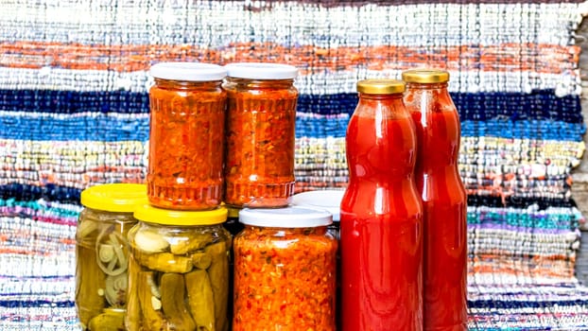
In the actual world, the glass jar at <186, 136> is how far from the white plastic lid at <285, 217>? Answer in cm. 11.8cm
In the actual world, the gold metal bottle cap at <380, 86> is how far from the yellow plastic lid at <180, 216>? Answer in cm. 22.0cm
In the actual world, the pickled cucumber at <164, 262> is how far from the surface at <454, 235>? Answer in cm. 27.9cm
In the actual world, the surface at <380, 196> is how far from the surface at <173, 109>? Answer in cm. 20.7cm
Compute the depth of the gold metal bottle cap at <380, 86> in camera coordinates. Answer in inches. 56.8in
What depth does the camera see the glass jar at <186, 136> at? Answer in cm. 144.9cm
